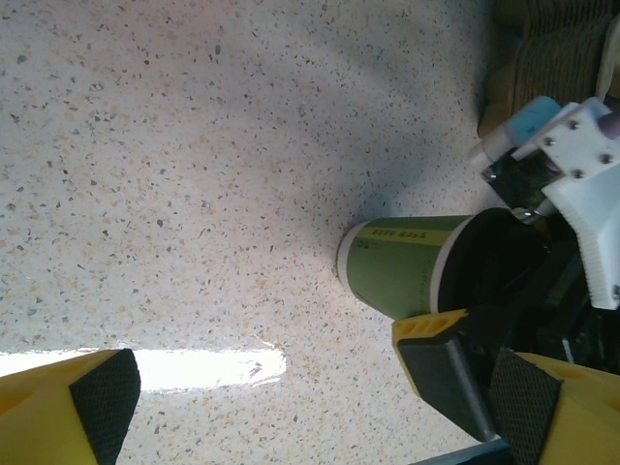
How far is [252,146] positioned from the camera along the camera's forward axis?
23.6 cm

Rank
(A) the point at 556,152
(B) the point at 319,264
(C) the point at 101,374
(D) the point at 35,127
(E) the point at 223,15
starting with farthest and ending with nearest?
(B) the point at 319,264 → (E) the point at 223,15 → (D) the point at 35,127 → (A) the point at 556,152 → (C) the point at 101,374

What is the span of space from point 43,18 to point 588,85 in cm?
32.9

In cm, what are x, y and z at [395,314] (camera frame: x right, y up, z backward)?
(5.2, -5.0, -22.7)

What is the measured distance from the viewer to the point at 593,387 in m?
0.070

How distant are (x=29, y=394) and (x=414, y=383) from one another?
0.168 m

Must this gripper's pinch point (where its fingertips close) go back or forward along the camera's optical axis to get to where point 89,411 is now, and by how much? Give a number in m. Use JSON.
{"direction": "back", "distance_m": 0.019}

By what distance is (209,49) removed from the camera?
21.5cm

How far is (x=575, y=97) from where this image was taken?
266 millimetres

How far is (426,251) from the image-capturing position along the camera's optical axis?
20.3 centimetres

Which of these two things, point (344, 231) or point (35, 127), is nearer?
point (35, 127)

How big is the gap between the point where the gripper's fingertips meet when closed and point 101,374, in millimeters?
48

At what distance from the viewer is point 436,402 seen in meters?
0.183

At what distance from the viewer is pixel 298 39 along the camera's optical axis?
24.5 centimetres

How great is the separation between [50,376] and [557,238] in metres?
0.226

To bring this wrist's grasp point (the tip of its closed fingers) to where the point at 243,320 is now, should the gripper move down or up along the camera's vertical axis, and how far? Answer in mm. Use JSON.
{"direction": "down", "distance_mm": 24}

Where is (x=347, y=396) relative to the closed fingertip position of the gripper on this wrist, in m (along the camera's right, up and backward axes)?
(0.029, -0.100, -0.213)

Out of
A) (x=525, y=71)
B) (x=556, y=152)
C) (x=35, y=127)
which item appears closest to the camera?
(x=556, y=152)

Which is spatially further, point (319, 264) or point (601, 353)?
point (319, 264)

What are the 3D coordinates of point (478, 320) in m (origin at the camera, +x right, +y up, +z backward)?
(0.069, -0.036, -0.153)

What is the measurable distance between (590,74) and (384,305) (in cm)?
21.6

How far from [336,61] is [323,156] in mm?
67

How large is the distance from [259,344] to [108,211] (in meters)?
0.127

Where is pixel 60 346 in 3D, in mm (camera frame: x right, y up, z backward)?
(-129, -59, -192)

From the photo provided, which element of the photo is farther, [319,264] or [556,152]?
[319,264]

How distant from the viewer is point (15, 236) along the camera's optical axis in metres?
0.177

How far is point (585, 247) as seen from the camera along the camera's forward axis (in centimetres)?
13.5
